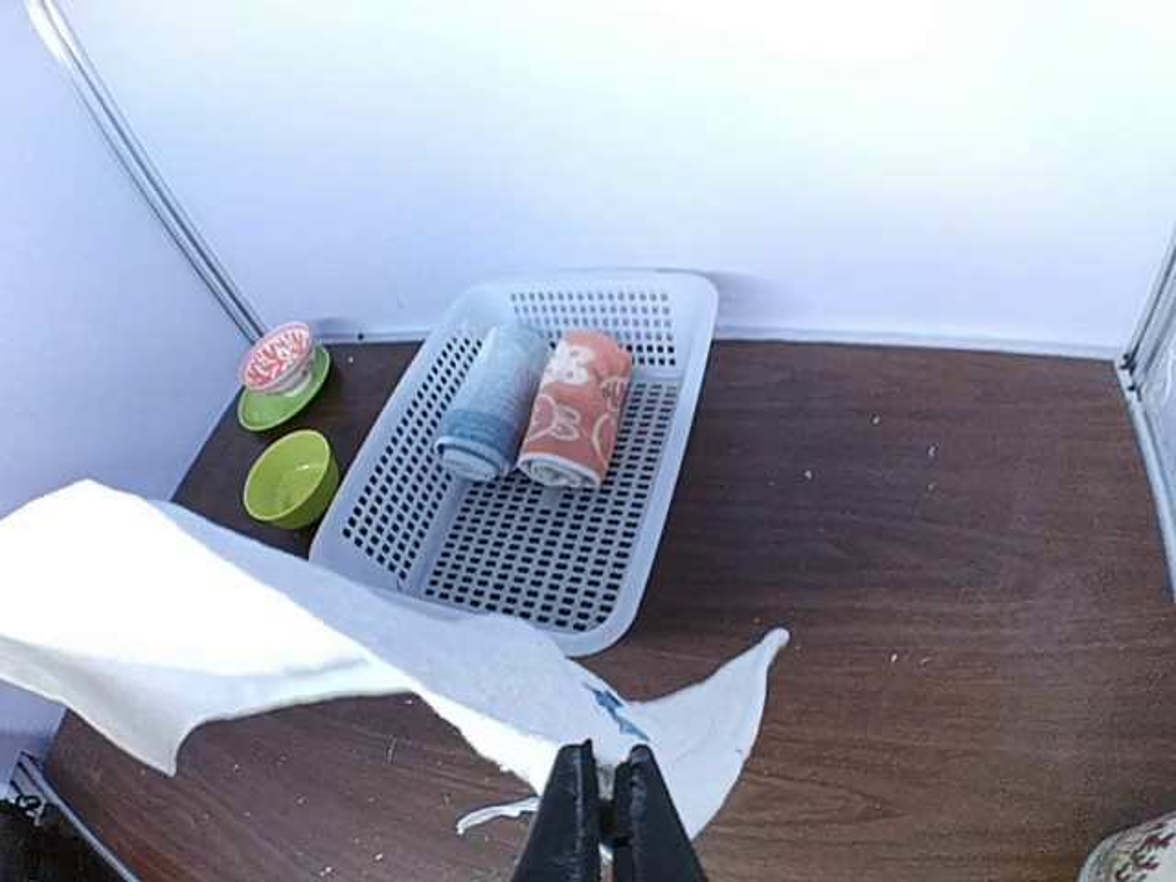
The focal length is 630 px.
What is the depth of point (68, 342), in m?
0.583
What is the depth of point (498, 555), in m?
0.520
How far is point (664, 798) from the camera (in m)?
0.073
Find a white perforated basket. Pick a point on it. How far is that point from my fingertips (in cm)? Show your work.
Where the fingertips would meet: at (607, 771), depth ≈ 9.2 cm
White perforated basket: at (515, 542), depth ≈ 52.5 cm
Forward = object depth - fingertip depth = 52.5 - 9.2 = 43.3 cm
Right of the fingertips ≈ -7.1 cm
Down from the fingertips ≈ 3.5 cm
Straight-line distance = sqrt(forward^2 + right^2 + down^2) = sqrt(43.3^2 + (-7.1)^2 + 3.5^2) = 44.0 cm
